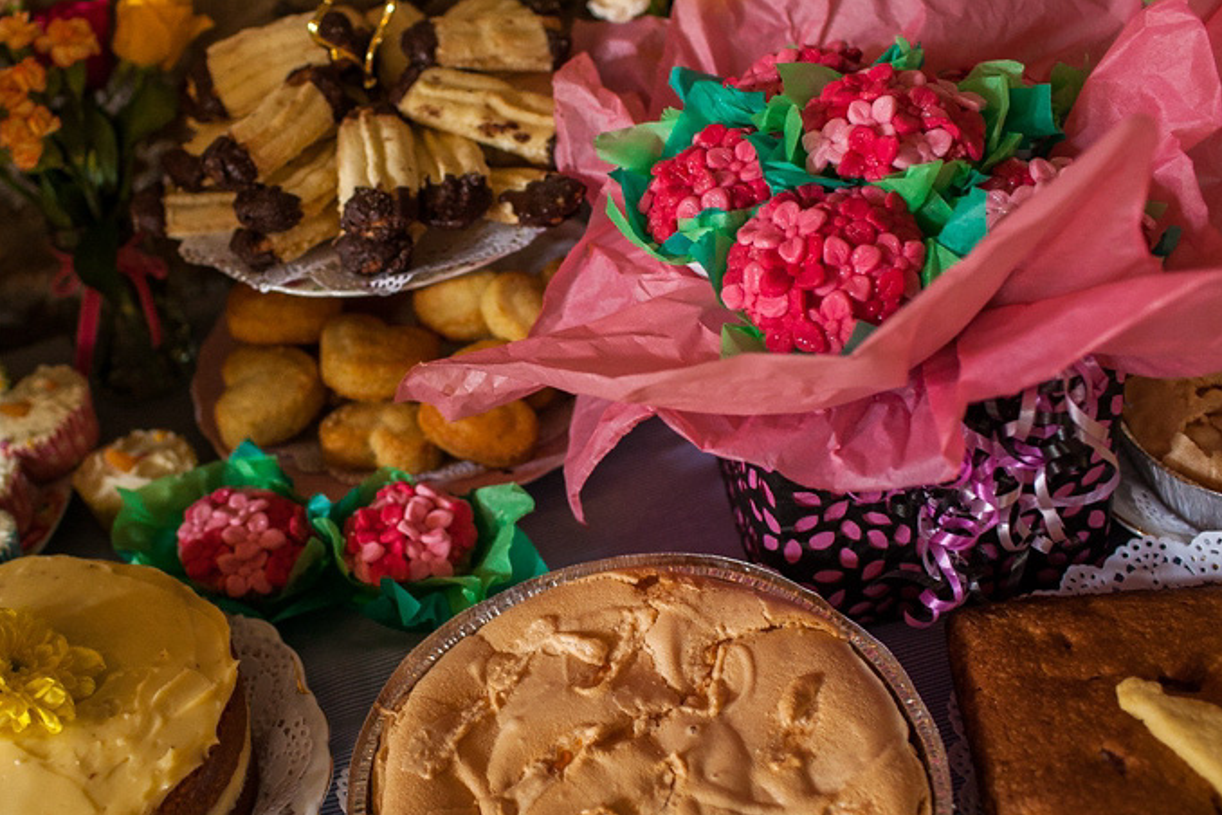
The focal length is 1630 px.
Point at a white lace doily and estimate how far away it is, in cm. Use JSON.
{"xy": [343, 283], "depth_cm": 81.3}
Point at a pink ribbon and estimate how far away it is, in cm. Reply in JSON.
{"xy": [92, 298], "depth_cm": 93.4}
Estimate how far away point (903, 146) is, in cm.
61.7
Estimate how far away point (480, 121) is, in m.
0.830
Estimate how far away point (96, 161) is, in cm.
88.4
